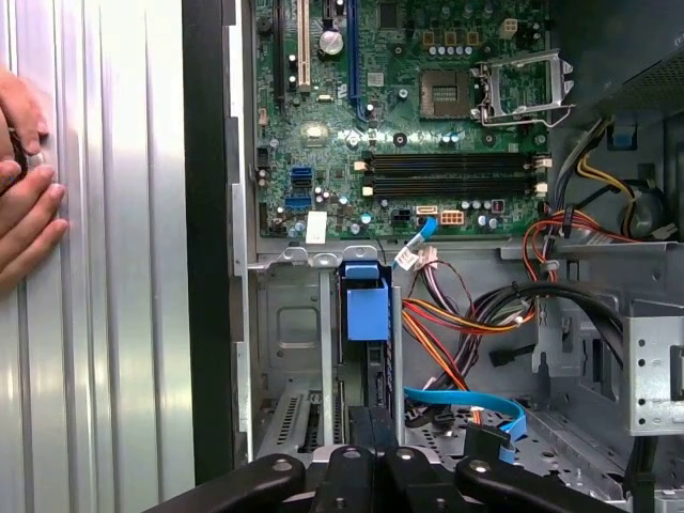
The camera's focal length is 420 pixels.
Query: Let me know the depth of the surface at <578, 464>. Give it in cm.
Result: approx. 25.6cm
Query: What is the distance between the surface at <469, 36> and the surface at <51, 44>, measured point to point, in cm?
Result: approx. 35.9cm
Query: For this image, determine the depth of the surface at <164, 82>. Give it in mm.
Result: approx. 368mm
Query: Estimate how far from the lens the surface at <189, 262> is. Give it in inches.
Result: approx. 7.8in
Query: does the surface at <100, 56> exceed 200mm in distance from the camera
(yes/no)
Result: yes
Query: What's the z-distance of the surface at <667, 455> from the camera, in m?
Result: approx. 0.230m
